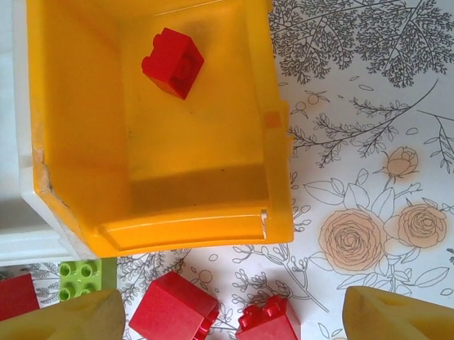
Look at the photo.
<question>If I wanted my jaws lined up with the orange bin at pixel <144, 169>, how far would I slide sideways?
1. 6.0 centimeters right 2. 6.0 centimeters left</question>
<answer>2</answer>
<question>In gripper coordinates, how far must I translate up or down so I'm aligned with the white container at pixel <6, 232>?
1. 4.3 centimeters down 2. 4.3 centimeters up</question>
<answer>1</answer>
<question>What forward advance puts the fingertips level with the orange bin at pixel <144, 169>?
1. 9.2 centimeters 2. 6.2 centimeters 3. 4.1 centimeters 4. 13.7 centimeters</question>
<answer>4</answer>
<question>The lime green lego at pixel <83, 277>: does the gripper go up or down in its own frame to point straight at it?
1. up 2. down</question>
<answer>2</answer>
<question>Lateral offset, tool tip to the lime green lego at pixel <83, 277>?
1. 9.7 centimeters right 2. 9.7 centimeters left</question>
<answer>2</answer>
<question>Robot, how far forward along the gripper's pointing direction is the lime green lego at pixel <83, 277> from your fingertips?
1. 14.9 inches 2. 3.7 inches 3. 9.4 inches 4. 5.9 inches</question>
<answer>2</answer>
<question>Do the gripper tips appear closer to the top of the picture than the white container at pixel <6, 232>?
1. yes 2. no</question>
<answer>2</answer>
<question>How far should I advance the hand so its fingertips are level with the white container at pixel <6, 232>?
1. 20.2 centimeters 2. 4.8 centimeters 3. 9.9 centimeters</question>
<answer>3</answer>
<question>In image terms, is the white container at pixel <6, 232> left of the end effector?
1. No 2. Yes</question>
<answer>2</answer>
